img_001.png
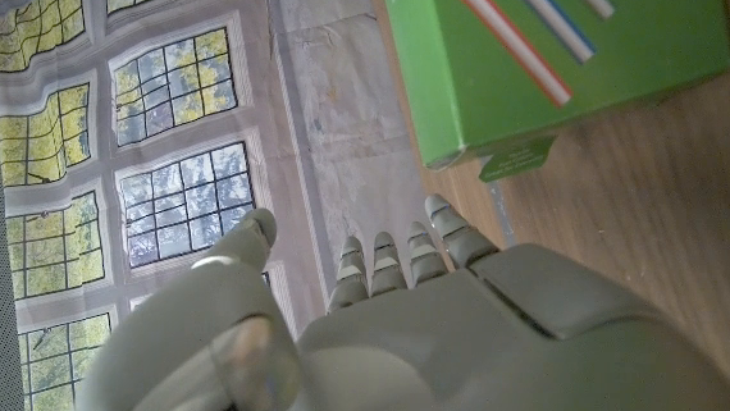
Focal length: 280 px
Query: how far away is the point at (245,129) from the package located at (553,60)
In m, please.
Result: ~0.525 metres
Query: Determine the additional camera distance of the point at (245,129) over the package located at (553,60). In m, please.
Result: The point at (245,129) is farther by 0.435 metres.
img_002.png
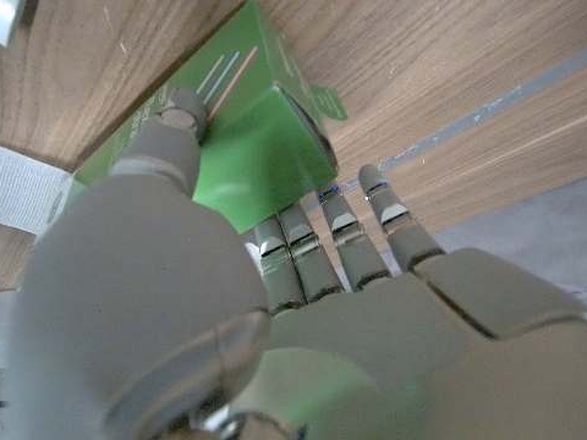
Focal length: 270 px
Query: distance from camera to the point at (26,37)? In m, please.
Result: Approximately 0.155 metres.
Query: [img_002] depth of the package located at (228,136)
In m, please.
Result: The camera is 0.108 metres from the package located at (228,136).
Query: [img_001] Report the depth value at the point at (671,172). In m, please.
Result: It's 0.112 metres away.
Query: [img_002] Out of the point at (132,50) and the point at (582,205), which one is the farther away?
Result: I'd go with the point at (582,205).
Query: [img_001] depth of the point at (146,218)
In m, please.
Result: Somewhere near 0.511 metres.
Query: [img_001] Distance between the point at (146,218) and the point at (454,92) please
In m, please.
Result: Estimated: 0.616 metres.
